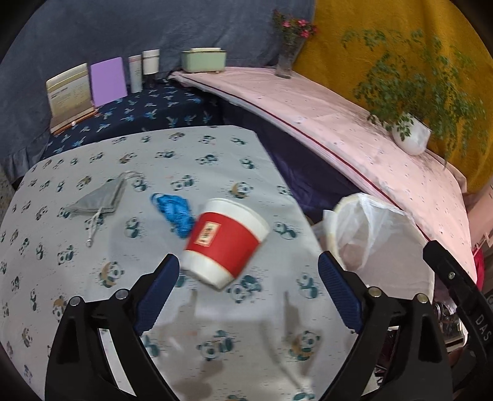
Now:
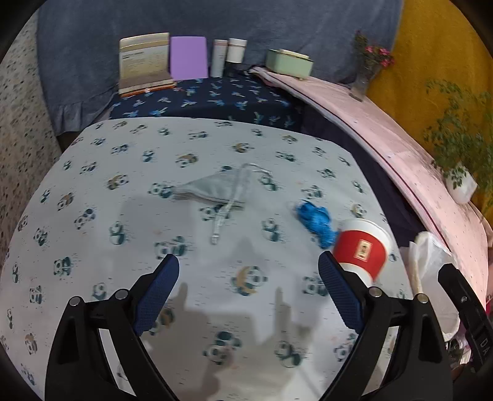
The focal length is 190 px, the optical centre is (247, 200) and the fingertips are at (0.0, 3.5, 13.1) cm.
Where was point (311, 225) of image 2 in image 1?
[167, 216]
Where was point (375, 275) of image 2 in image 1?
[238, 260]
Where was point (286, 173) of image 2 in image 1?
[159, 171]
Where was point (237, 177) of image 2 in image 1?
[109, 187]
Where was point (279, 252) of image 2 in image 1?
[136, 247]
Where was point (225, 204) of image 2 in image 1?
[96, 213]
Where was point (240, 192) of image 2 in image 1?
[106, 199]
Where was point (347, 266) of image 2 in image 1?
[186, 253]
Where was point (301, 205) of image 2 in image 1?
[157, 199]
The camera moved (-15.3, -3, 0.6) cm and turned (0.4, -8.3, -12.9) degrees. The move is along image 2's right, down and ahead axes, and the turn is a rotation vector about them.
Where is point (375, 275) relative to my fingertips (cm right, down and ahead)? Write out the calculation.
Match in image 1: (238, 260)
Lens distortion: too large to triangulate
Estimated depth ≈ 17.3 cm
Right of the camera ≈ 15.1 cm
Down from the camera ≈ 8.8 cm
From the fingertips = (right, down, depth) − fingertips = (15.1, 8.8, 17.3) − (0.0, 3.5, 13.1) = (15.1, 5.3, 4.2) cm
Would the fingertips close on that exact spot? no
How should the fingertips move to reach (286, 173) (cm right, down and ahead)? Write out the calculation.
Match in image 1: (159, 171)
Lens distortion: too large to triangulate
Estimated depth ≈ 30.5 cm
Right of the camera = (x − centre x) × depth / focal length = (286 − 247) × 30.5 / 190 = 6.3 cm
Down from the camera = (y − centre y) × depth / focal length = (173 − 200) × 30.5 / 190 = -4.3 cm
From the fingertips = (right, down, depth) − fingertips = (6.3, -4.3, 30.5) − (0.0, 3.5, 13.1) = (6.3, -7.8, 17.4) cm
Would the fingertips close on that exact spot? no
